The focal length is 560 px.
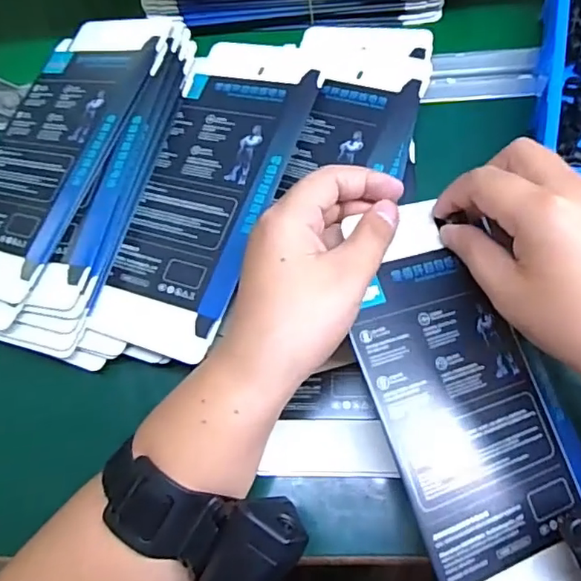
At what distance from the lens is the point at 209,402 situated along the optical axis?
260 mm

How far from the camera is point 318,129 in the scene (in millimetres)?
379

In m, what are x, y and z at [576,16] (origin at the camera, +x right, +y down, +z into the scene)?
(0.194, -0.185, 0.384)

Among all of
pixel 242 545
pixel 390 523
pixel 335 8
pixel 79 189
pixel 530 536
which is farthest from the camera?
pixel 335 8

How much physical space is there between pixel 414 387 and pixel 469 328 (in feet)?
0.161

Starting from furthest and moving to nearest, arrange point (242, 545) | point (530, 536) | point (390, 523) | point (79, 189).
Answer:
point (79, 189) > point (390, 523) > point (530, 536) > point (242, 545)

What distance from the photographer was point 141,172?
1.217 feet

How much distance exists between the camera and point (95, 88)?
40.0 cm

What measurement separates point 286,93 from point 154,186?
0.343 ft

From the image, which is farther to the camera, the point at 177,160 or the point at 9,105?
the point at 9,105

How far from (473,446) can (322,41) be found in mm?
301

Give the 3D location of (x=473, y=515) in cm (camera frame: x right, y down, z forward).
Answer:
(9.0, 11.1, 27.0)

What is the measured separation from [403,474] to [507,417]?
0.069 meters

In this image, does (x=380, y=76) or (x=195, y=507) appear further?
(x=380, y=76)

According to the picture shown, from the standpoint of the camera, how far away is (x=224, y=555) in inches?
10.00

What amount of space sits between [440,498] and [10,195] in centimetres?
33.4

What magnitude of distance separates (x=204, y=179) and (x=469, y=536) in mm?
256

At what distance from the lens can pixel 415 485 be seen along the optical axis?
26.5 cm

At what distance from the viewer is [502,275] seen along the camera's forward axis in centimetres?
26.4

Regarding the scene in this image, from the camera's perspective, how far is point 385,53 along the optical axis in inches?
15.53

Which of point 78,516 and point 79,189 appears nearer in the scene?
point 78,516

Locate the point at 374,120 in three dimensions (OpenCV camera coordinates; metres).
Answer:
(0.055, -0.111, 0.372)

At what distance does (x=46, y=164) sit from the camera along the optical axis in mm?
388
